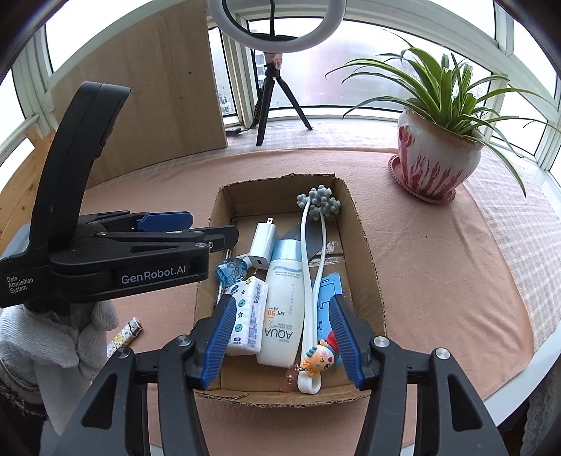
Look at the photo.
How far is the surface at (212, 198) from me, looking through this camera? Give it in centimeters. roughly 36.4 cm
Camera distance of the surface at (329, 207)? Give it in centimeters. roughly 27.1 cm
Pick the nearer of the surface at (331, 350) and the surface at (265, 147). the surface at (331, 350)
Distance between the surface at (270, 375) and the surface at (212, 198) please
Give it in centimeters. roughly 29.7 cm
